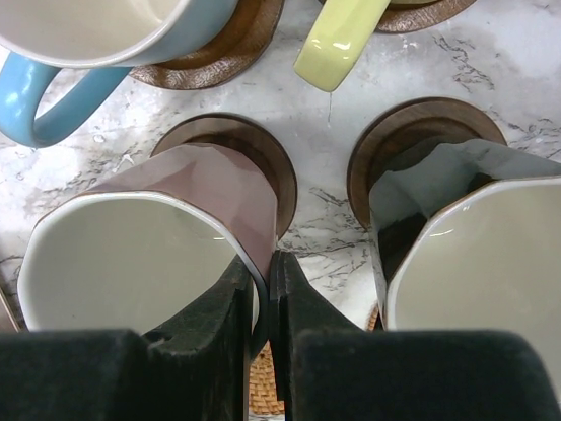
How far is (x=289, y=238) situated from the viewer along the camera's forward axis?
24.7 centimetres

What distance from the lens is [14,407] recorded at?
0.100ft

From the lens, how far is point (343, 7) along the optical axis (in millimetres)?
106

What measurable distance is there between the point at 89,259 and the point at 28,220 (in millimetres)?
138

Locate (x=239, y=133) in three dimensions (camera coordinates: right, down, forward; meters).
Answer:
(-0.022, -0.043, 0.221)

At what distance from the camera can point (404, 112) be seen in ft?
0.696

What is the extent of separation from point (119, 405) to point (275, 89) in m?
0.205

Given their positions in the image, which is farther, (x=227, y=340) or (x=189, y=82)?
(x=189, y=82)

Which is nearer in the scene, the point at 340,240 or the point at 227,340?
the point at 227,340

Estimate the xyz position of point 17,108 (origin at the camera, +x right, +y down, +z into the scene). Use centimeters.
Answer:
(-8.3, -3.2, 12.4)

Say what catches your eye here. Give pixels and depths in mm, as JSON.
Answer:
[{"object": "cream cup", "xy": [347, 24], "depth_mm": 107}, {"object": "pink-white cup", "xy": [149, 242], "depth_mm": 186}, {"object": "dark coaster", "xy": [261, 146], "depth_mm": 223}, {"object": "light blue cup", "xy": [88, 4], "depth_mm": 160}, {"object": "black cup", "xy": [504, 237], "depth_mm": 183}]

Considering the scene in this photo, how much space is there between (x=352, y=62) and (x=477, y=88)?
0.133 m

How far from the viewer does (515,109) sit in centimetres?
21.2

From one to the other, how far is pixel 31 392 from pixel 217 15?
0.146m

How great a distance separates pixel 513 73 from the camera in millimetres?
207

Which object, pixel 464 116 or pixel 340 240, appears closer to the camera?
pixel 464 116

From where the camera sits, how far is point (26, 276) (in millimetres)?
128

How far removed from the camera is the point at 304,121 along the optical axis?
22.2cm
